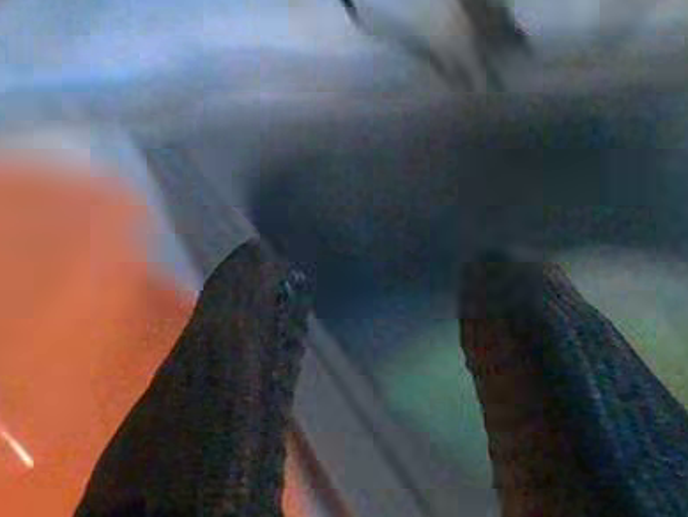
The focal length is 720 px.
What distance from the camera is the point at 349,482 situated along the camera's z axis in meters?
0.191

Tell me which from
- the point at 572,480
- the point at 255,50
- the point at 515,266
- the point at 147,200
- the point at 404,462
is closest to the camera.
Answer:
the point at 572,480

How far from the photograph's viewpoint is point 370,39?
0.539 meters

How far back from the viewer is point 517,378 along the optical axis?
0.258 ft

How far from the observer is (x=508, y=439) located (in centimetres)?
7.9

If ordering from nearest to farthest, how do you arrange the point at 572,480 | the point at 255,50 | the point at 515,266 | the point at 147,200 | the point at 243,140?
the point at 572,480 < the point at 515,266 < the point at 147,200 < the point at 243,140 < the point at 255,50

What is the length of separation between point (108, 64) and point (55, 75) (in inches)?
1.40

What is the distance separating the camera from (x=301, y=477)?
0.641 ft

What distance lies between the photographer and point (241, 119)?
0.461m

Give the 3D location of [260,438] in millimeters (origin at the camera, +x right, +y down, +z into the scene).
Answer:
(-8, 17, 67)

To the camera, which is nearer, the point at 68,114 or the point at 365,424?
the point at 365,424

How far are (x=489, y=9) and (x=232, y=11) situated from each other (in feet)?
0.655

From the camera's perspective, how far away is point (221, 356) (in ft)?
0.241

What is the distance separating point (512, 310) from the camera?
84mm

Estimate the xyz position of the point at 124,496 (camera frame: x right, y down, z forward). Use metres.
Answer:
(-0.019, 0.021, 0.062)

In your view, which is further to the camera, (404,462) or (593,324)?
(404,462)

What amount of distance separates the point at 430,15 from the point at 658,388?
0.532 m

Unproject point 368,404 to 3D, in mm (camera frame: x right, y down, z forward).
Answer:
(7, 45, 220)

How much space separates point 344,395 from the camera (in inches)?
8.79

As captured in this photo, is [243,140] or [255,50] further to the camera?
[255,50]

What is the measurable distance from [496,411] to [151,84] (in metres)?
0.454

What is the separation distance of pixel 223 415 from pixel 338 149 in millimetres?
405
